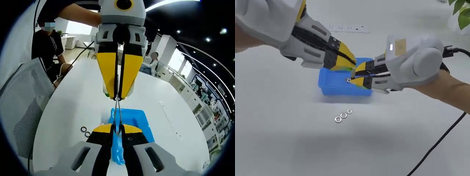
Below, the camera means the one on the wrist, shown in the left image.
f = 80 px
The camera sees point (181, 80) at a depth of 2.32m.
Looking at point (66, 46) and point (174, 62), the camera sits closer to point (66, 46).
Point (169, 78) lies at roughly 2.60m from the camera.
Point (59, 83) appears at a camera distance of 0.29m.
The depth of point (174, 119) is 0.36m.
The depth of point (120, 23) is 0.10m.
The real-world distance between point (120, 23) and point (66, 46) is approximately 4.32m.
